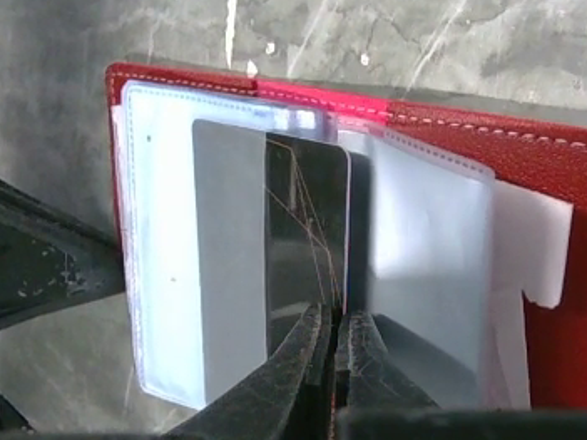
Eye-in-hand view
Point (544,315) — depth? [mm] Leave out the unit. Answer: 122
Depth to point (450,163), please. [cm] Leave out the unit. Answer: 12.7
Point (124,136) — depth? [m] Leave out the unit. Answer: 0.188
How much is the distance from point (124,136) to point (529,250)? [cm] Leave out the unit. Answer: 11.6
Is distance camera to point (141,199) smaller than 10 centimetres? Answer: no
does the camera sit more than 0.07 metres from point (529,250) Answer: yes
